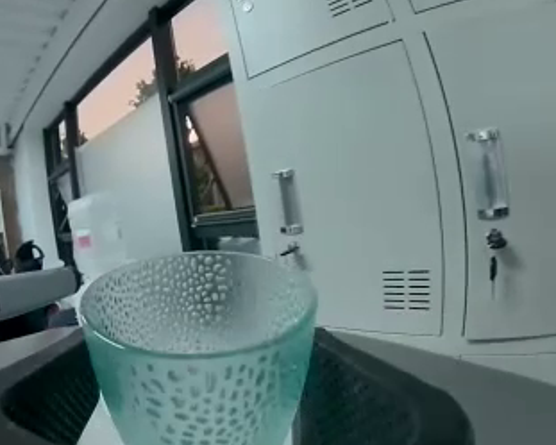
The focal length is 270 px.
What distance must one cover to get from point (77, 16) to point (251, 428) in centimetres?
242.8

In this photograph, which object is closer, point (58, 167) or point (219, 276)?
point (219, 276)

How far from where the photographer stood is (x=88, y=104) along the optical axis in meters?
2.08

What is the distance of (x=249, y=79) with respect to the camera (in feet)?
1.48

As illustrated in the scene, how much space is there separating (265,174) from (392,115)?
0.22m

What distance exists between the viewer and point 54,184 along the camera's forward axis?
2621 mm

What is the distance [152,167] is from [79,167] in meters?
1.31

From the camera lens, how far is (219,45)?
133.6 centimetres

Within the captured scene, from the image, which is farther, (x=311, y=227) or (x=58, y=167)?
(x=58, y=167)

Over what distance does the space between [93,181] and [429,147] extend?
103.09 inches

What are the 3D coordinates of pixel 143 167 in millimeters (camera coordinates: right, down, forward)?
(-934, -391, 1721)

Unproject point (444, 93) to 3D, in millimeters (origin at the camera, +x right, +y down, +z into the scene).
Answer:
(227, -160, 327)

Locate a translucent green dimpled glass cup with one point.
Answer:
[201, 369]

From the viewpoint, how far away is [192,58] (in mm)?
1431

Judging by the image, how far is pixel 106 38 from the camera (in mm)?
1497

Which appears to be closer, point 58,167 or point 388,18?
point 388,18

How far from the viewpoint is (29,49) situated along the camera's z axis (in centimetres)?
145.3

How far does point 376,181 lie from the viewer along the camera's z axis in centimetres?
39.2
